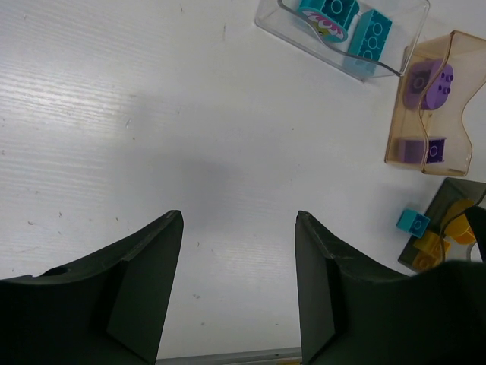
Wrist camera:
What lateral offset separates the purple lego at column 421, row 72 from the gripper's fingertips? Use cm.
It's 22.6 centimetres right.
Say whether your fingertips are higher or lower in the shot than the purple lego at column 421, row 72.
In the shot, the fingertips appear lower than the purple lego at column 421, row 72.
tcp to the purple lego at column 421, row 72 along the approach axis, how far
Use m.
0.262 metres forward.
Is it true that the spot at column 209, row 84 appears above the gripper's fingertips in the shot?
Yes.
